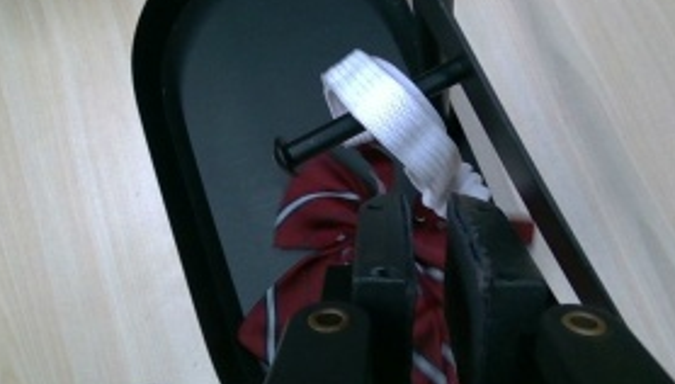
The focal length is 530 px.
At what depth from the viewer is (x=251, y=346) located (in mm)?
278

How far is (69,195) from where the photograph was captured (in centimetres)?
32.3

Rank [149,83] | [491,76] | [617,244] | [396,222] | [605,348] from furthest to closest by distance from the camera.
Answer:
[149,83] > [491,76] > [617,244] > [396,222] > [605,348]

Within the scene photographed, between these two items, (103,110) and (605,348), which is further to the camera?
(103,110)

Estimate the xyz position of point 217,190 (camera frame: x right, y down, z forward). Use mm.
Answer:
(-67, -1, 305)

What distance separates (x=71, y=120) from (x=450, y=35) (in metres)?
0.298

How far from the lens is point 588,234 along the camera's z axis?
0.267m

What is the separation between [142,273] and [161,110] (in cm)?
9.4

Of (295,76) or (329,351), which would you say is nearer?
(329,351)

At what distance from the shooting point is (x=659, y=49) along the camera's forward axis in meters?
0.277

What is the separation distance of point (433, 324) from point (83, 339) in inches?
7.74

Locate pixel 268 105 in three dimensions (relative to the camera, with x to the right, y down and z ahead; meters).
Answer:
(-0.039, -0.050, 0.308)

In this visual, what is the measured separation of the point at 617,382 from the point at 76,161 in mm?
331

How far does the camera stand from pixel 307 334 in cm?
6.7

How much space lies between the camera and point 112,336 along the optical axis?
0.303 metres

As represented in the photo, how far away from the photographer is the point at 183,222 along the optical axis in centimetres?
29.5

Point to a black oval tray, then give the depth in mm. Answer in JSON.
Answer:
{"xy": [161, 64], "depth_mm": 322}

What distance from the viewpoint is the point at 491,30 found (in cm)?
29.6

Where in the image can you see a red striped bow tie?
[314, 207]
